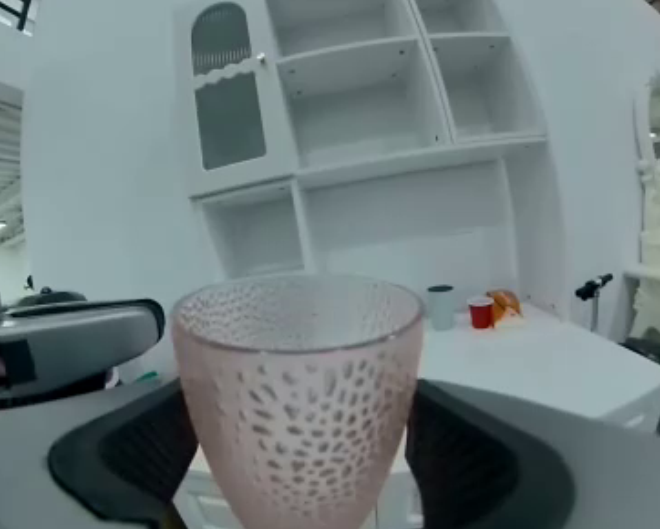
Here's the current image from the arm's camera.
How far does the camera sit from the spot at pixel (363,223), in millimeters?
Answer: The camera is 902 millimeters from the spot at pixel (363,223).
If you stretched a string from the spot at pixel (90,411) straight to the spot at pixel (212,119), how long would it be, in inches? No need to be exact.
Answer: About 30 inches apart.
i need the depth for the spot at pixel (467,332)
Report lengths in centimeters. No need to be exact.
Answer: About 74 centimeters from the camera.
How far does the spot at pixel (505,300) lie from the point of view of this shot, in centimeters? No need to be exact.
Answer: It's 74 centimeters away.
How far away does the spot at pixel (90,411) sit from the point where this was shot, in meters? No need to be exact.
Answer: Maybe 0.04 meters.
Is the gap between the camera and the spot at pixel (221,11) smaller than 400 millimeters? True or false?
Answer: False
